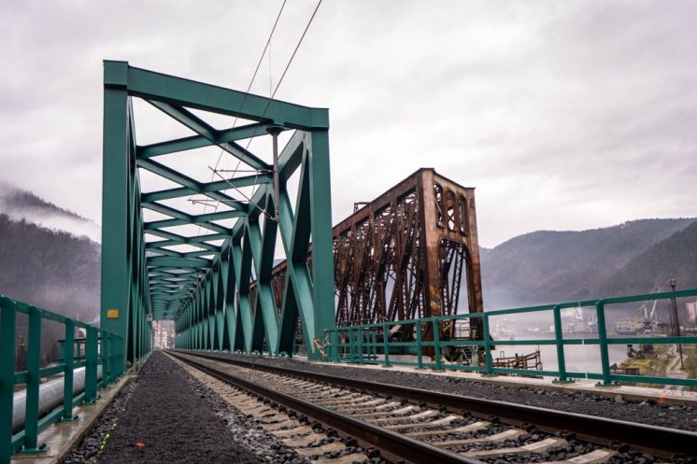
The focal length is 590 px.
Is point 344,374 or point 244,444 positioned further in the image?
point 344,374

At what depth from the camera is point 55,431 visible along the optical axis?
5.72m

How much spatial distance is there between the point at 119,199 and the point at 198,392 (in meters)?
8.15

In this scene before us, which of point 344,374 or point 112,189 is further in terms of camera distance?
point 112,189

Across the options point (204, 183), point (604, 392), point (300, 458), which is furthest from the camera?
point (204, 183)

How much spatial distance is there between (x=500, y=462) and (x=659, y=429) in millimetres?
1139

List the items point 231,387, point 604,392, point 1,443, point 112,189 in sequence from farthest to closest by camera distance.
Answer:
point 112,189
point 231,387
point 604,392
point 1,443

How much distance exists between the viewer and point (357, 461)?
4.36m

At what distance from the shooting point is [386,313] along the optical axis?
2707cm

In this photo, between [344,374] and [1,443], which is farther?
[344,374]

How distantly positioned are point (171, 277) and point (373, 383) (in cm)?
5436

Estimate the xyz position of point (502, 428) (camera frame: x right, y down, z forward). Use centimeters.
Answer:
(139, 177, 531)

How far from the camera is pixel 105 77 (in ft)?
58.1

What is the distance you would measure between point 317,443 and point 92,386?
4488 mm

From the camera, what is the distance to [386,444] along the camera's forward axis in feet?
15.1

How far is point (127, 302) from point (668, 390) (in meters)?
14.5

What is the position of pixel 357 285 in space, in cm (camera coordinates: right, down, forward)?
(45, 270, 2981)

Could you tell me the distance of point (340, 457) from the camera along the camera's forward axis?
4.57 meters

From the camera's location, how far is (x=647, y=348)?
58.2 m

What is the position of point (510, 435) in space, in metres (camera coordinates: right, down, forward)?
(1.37, 1.72, 4.96)

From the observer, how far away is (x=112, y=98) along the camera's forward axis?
17622 mm

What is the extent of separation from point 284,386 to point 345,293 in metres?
21.7

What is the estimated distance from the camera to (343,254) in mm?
33439
